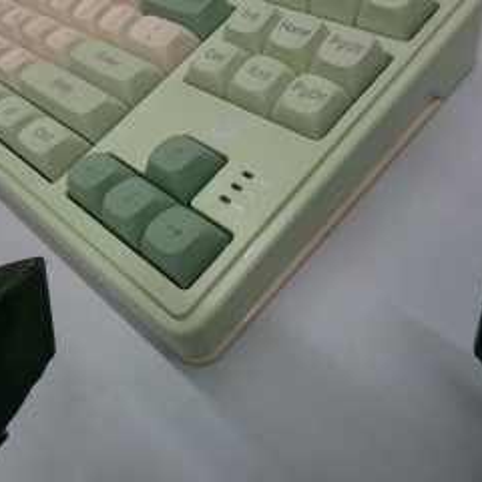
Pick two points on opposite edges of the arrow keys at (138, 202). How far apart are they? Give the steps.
True span ≈ 1.6 cm
Edges: (114, 229), (152, 188)
Span in the image = √((152 − 114)² + (229 − 188)²) = 56 px
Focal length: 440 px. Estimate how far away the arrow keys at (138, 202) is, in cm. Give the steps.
Depth = focal length × true span ÷ span in the image = 440 × 1.6 ÷ 56 = 12.6 cm
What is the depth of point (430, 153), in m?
0.145
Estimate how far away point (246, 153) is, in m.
0.128
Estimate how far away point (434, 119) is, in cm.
15.3
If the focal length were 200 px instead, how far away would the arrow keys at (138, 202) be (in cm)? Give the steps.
Depth = focal length × true span ÷ span in the image = 200 × 1.6 ÷ 56 = 5.7 cm
